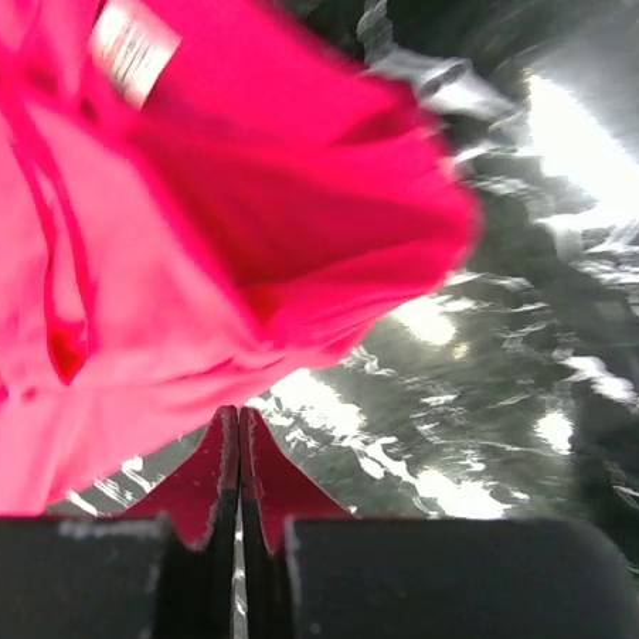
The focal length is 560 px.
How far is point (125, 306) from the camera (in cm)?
24.2
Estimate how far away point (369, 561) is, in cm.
3.5
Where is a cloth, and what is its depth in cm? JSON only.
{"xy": [58, 268], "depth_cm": 23.4}
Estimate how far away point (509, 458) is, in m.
0.258
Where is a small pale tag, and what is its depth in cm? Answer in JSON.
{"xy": [131, 43], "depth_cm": 18.0}
